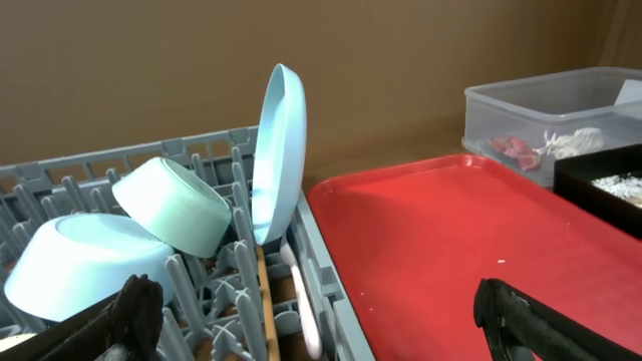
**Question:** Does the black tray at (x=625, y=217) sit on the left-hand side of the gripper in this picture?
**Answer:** Nope

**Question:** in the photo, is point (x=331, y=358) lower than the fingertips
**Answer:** Yep

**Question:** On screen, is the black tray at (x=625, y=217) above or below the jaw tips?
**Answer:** Above

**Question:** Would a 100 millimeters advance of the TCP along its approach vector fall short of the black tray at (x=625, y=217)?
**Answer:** Yep

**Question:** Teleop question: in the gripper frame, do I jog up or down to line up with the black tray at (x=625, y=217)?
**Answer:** Down

